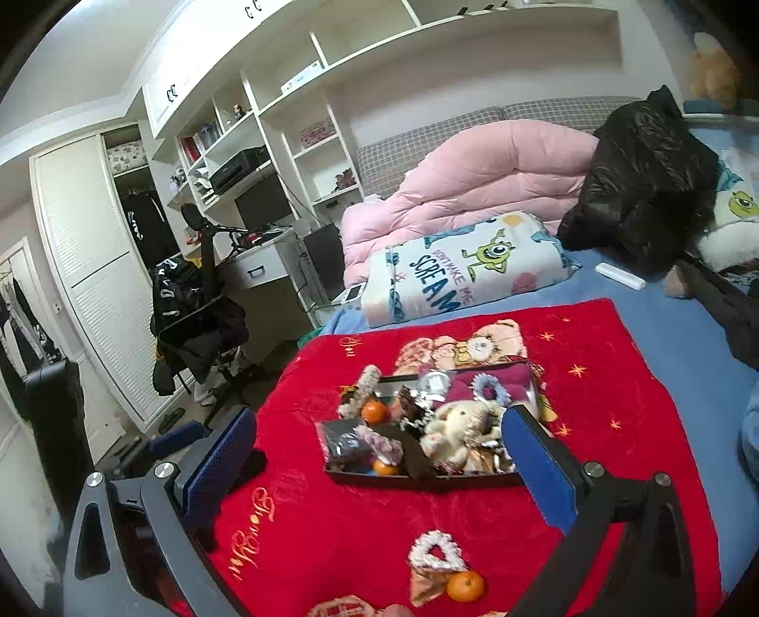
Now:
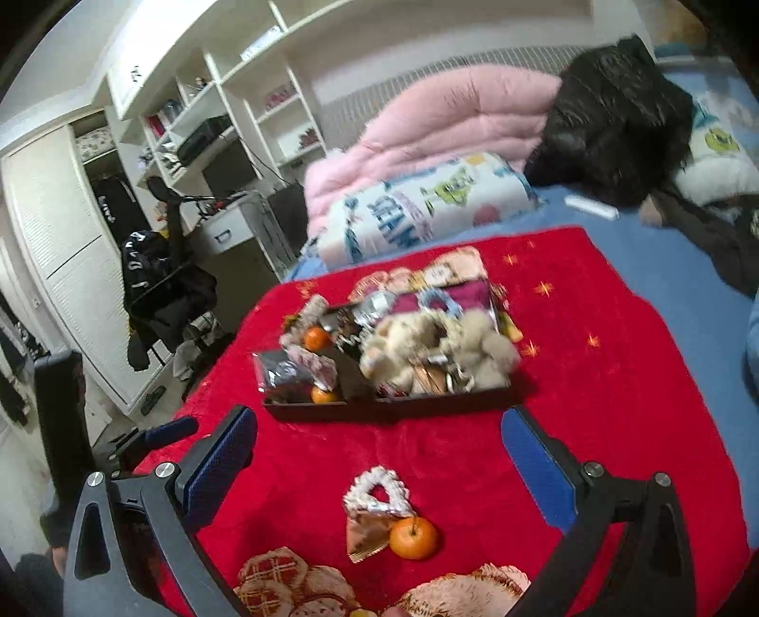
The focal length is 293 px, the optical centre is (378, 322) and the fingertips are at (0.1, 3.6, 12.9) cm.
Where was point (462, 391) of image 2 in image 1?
[507, 470]
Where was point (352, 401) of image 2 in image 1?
[417, 478]
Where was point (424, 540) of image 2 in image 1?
[476, 588]
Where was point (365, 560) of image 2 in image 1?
[424, 604]
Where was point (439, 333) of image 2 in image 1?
[491, 421]
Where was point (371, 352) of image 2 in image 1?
[434, 436]
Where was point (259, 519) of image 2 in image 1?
[327, 572]
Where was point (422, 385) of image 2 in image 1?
[475, 464]
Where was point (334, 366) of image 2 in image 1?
[400, 447]
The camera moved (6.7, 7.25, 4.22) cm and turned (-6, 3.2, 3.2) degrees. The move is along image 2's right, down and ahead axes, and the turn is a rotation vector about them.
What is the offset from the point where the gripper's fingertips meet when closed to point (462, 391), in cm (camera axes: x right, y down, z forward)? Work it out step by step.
Same point in image 1: (507, 470)
Lens distortion: too large to triangulate
Depth ~ 28.2 cm
Right of the camera ~ 8.5 cm
Down from the camera ~ 7.0 cm
Offset = (right, down, depth) - fingertips = (8.5, 7.0, 28.2) - (0.1, 3.6, 12.9) = (8.4, 3.4, 15.3) cm
Would the fingertips close on that exact spot? no
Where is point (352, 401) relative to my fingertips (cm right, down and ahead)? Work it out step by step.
Same point in image 1: (417, 478)
Lens distortion: too large to triangulate
Depth ~ 30.4 cm
Right of the camera ~ -2.8 cm
Down from the camera ~ 8.5 cm
Offset = (right, down, depth) - fingertips = (-2.8, 8.5, 30.4) - (0.1, 3.6, 12.9) = (-2.9, 4.9, 17.5) cm
Would the fingertips close on that exact spot? no
